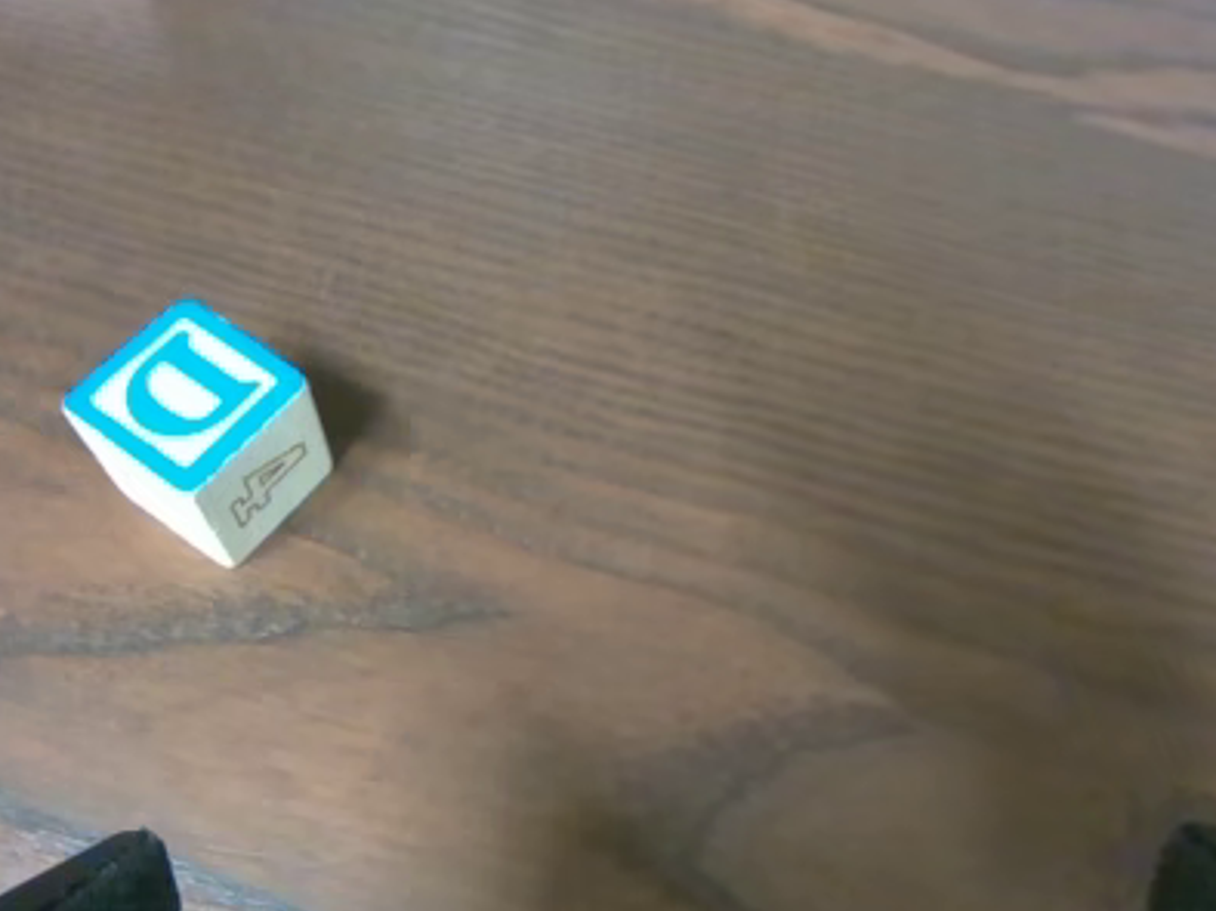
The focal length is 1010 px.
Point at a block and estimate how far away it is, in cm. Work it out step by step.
Location: (195, 418)
Edge pixels: (125, 346), (291, 512)
Apparent size = √((291 − 125)² + (512 − 346)²) = 235 px
Actual size ≈ 4.0 cm
Depth = focal length × actual size / apparent size = 1010 × 4.0 / 235 = 17.2 cm
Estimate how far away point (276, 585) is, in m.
0.187
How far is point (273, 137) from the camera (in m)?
0.234
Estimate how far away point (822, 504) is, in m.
0.208
